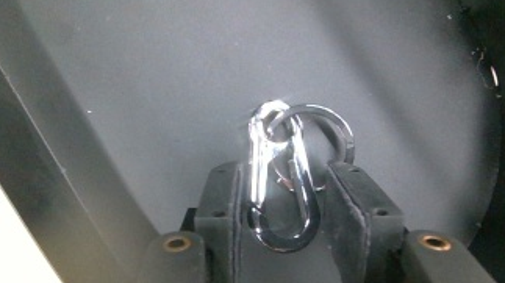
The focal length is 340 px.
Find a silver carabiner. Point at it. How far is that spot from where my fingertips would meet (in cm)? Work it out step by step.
Where the fingertips would meet: at (281, 190), depth ≈ 11.2 cm
Silver carabiner: at (268, 149), depth ≈ 9.7 cm
Forward = object depth - fingertip depth = 9.7 - 11.2 = -1.5 cm
Right of the fingertips ≈ -0.5 cm
Down from the fingertips ≈ -1.2 cm
Straight-line distance = √(forward² + right² + down²) = √((-1.5)² + (-0.5)² + (-1.2)²) = 2.0 cm
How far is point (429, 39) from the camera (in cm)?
11.7
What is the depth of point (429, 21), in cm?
11.7
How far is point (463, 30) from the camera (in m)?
0.117
